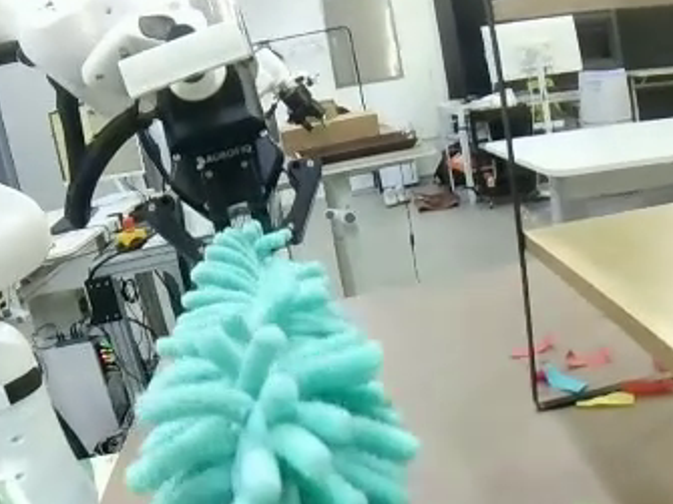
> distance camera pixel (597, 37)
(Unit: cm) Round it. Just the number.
600
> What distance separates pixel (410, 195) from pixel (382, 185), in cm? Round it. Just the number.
31
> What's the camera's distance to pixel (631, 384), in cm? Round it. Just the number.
61
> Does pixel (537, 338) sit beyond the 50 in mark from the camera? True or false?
false
